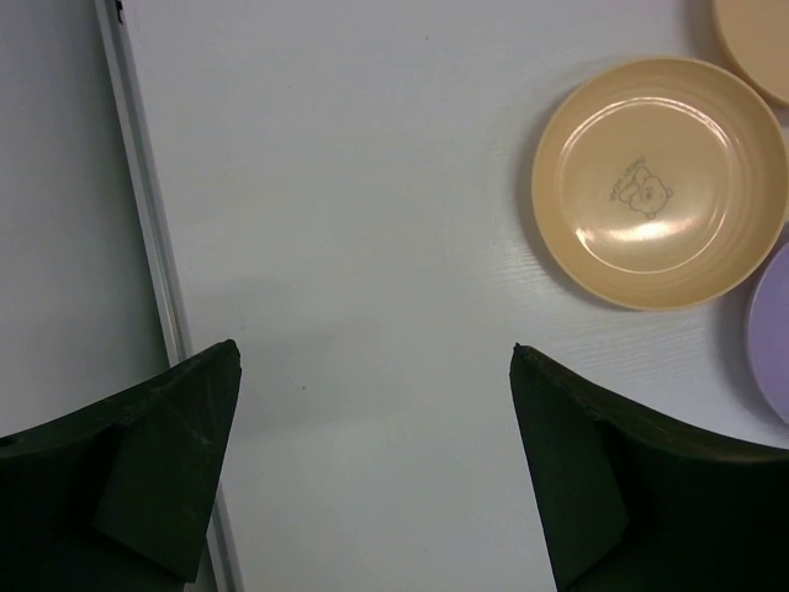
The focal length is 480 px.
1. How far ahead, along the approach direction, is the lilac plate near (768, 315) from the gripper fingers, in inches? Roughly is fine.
About 6 in.
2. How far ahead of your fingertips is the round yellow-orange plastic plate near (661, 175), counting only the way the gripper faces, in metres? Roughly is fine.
About 0.25 m.
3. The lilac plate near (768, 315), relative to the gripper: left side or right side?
Right.
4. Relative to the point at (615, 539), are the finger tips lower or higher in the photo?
Higher.
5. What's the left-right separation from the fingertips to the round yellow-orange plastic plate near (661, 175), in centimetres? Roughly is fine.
Right: 22 cm.
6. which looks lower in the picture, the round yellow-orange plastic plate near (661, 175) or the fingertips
The fingertips.
